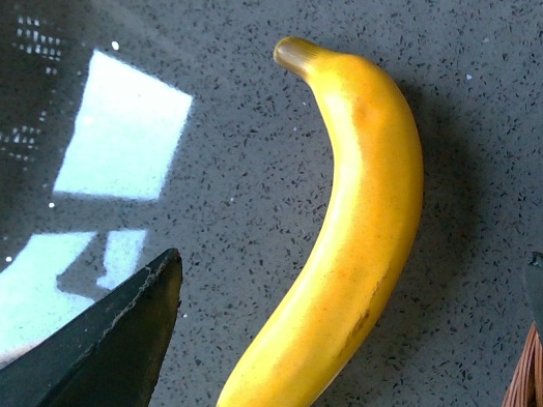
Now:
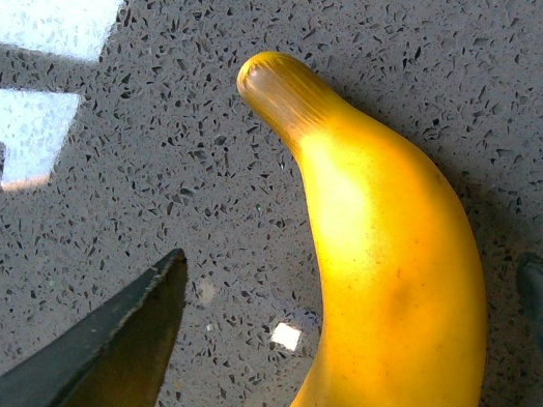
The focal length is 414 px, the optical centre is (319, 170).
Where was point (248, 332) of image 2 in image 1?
[298, 205]
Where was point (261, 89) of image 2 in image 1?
[285, 51]
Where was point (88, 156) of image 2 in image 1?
[198, 124]
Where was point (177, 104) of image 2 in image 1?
[244, 84]
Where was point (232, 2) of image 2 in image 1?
[267, 28]
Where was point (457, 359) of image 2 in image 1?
[396, 135]
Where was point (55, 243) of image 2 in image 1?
[181, 179]
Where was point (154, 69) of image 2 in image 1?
[231, 70]
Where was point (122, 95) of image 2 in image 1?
[215, 87]
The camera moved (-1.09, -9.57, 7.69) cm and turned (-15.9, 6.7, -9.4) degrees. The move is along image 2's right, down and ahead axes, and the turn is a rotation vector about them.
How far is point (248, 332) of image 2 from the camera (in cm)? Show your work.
In image 1: (298, 205)
Lens distortion: small
With the camera's turn undone = (298, 205) rotated by (15.9, -6.7, 9.4) degrees = (252, 81)
Shift in y = 81 - 332 = -251 px
Pixels from centre = 81 - 170 = -89 px
Depth = (focal length * move down - pixels from centre * move ahead) / shift = (414 * (-9.57) - (-89) * 7.69) / (-251) = (-3961.98 - (-684.41)) / (-251) = -3277.57 / (-251) = 13.1 cm
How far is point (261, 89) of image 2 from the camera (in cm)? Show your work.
In image 1: (285, 51)
Lens distortion: small
With the camera's turn undone = (285, 51) rotated by (15.9, -6.7, 9.4) degrees = (261, -100)
Shift in y = -100 - 89 = -189 px
Pixels from centre = -100 - 170 = -270 px
Depth = (focal length * move down - pixels from centre * move ahead) / shift = (414 * (-9.57) - (-270) * 7.69) / (-189) = (-3961.98 - (-2076.3)) / (-189) = -1885.68 / (-189) = 10.0 cm
